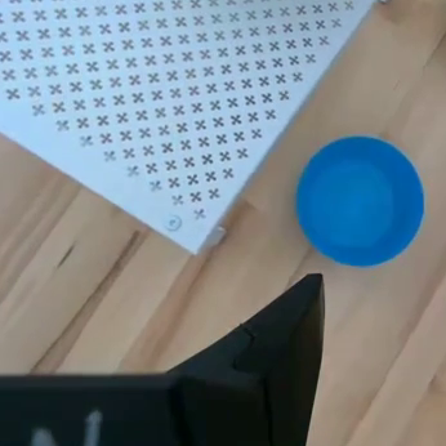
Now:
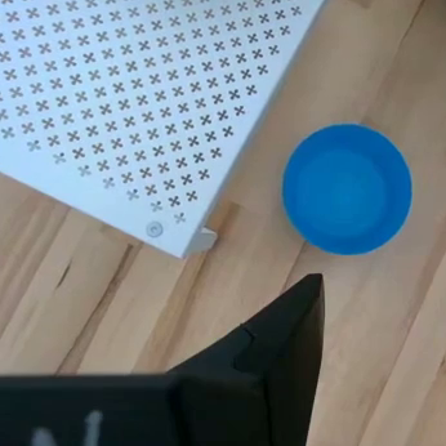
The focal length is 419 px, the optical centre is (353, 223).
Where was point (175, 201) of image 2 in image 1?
[197, 197]
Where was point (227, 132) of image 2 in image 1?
[255, 134]
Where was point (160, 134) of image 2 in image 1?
[189, 129]
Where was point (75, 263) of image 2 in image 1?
[79, 244]
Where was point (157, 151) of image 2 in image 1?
[185, 145]
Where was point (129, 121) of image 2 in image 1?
[160, 112]
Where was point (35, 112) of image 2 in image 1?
[68, 93]
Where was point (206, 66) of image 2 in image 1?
[243, 67]
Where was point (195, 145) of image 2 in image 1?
[223, 143]
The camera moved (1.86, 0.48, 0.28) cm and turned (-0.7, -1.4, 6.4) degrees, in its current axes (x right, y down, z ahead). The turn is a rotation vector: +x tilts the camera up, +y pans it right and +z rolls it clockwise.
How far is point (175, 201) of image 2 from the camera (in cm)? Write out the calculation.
In image 1: (197, 197)
Lens distortion: small
Corrected for the turn = (197, 197) rotated by (0.7, 1.4, -6.4) degrees = (206, 209)
Parallax in x = 206 - 175 = 31 px
Pixels from centre = 206 - 353 = -147 px
Depth = (focal length × move right - pixels from centre × move ahead) / parallax = (419 × 1.86 - (-147) × 0.28) / 31 = (779.34 - (-41.16)) / 31 = 820.5 / 31 = 26.5 cm
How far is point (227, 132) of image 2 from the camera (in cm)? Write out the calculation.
In image 1: (255, 134)
Lens distortion: small
Corrected for the turn = (255, 134) rotated by (0.7, 1.4, -6.4) degrees = (256, 140)
Parallax in x = 256 - 227 = 29 px
Pixels from centre = 256 - 353 = -97 px
Depth = (focal length × move right - pixels from centre × move ahead) / parallax = (419 × 1.86 - (-97) × 0.28) / 29 = (779.34 - (-27.16)) / 29 = 806.5 / 29 = 27.8 cm
